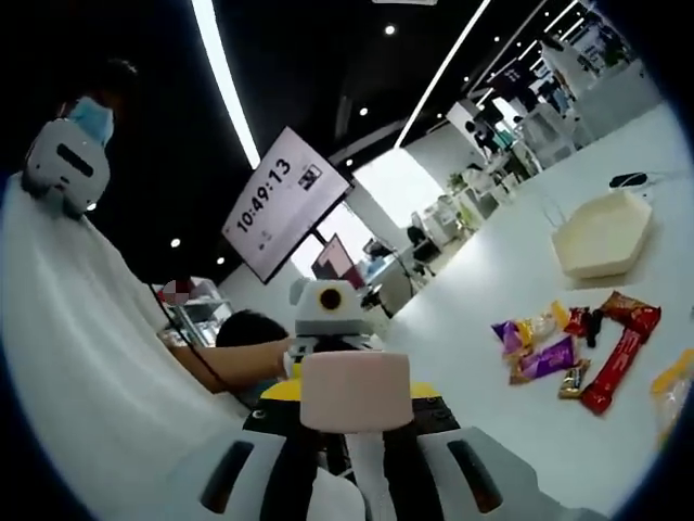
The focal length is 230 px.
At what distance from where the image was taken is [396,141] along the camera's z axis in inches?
190.18

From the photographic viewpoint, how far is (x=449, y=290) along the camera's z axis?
1.907 feet

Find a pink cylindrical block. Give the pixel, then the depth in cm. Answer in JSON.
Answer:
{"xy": [355, 392], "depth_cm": 5.8}

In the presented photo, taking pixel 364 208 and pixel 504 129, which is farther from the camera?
pixel 364 208

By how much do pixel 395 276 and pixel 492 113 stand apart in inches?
123.03

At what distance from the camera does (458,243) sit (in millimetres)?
3967

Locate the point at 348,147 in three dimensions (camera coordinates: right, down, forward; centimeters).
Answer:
(-5.8, -238.2, 403.9)

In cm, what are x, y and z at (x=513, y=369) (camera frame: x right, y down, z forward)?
(18.8, 11.7, 19.8)

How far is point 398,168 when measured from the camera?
490.9cm

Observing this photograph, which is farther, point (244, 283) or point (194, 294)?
point (244, 283)

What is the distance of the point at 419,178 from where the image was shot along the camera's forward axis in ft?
15.937

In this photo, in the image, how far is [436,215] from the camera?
4.317 meters

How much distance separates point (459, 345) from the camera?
0.344m

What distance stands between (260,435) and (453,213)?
4.634 metres

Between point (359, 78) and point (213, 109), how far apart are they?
7.097 feet

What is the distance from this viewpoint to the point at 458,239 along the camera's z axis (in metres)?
4.136

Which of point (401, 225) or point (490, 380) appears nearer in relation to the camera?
point (490, 380)

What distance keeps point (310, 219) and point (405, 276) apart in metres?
1.830
